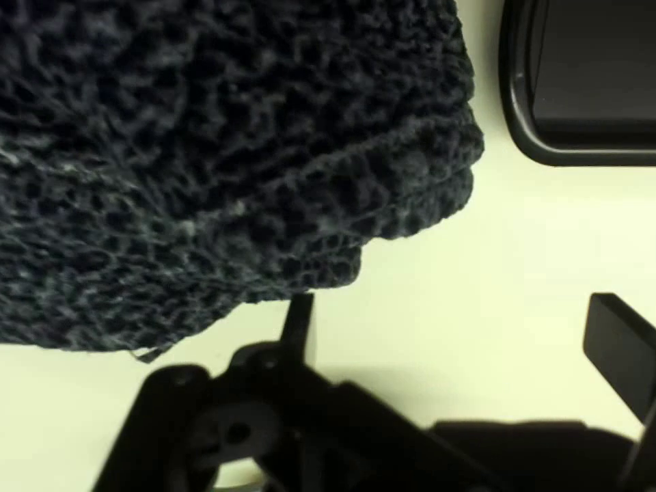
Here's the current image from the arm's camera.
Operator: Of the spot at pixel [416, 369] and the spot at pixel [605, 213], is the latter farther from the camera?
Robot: No.
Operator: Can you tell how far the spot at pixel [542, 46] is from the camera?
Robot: Approximately 236 mm.
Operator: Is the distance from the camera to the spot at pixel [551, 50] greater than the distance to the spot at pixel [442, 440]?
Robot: Yes.
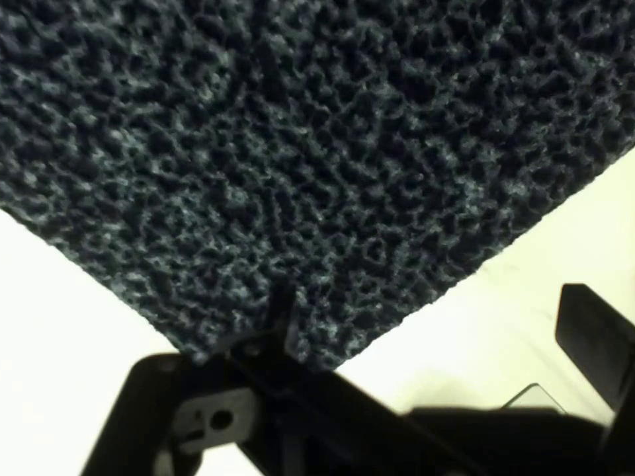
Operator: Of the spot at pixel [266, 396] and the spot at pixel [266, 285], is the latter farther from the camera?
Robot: Yes.
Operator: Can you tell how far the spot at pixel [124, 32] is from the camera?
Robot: Approximately 201 mm.
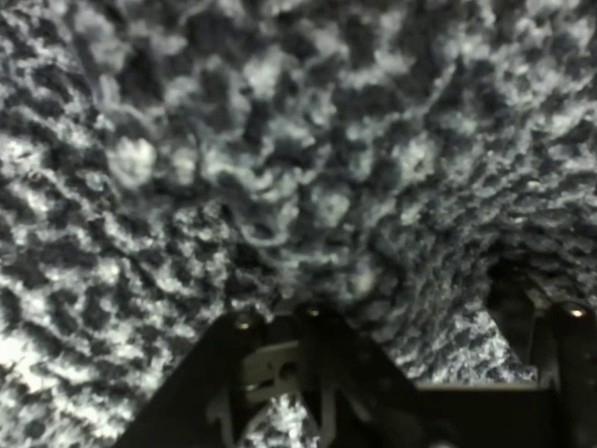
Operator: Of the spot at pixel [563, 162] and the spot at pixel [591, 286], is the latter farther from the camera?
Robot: Yes.
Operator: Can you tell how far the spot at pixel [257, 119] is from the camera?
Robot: Approximately 83 mm.
